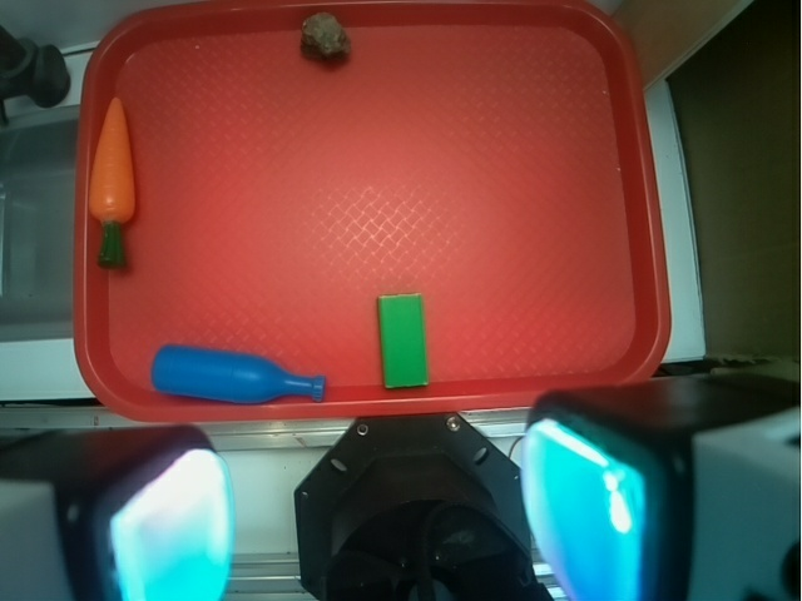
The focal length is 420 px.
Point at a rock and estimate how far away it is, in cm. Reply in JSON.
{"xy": [323, 35], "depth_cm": 28.0}
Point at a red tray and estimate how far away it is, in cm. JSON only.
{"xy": [639, 188], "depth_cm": 29.8}
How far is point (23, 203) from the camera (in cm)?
29.9
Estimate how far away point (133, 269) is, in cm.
29.0
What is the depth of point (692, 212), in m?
0.313
